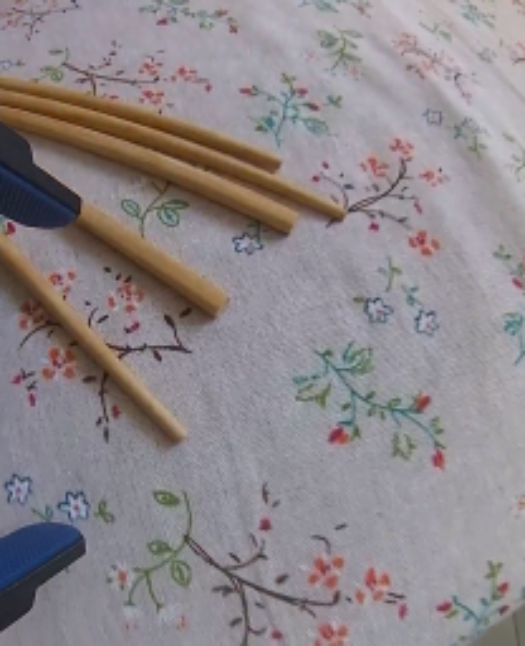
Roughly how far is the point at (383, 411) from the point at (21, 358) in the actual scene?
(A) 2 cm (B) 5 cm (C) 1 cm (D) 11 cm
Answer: D
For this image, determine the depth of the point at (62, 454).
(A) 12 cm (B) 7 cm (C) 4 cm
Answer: A
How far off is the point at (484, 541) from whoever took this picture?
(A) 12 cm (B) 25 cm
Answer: A
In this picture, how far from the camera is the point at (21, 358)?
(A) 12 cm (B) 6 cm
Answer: A
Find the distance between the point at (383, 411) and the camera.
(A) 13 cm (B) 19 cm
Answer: A
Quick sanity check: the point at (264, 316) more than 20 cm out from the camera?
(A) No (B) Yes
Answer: A
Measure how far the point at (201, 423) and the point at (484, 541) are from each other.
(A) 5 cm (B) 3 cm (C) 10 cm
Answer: C
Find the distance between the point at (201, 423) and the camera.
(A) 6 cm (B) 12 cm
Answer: B
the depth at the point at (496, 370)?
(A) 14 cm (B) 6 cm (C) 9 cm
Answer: A
